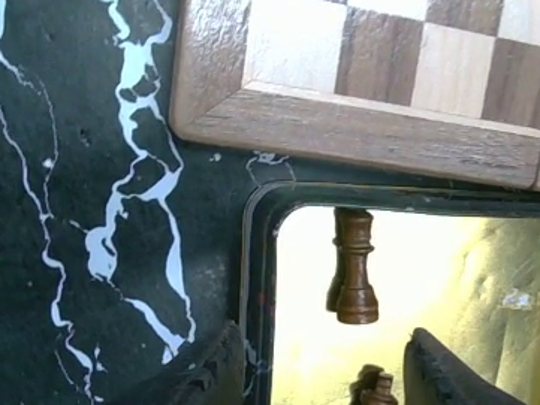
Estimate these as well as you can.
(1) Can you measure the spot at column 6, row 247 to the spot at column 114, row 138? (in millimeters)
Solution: 57 millimeters
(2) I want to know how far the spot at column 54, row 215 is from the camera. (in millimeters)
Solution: 249 millimeters
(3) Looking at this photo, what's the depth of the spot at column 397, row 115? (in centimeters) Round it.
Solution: 24 centimeters
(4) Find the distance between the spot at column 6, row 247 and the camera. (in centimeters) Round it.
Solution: 25 centimeters
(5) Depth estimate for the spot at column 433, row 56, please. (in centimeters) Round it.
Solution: 24 centimeters
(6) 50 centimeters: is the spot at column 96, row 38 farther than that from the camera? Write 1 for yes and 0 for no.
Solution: 0
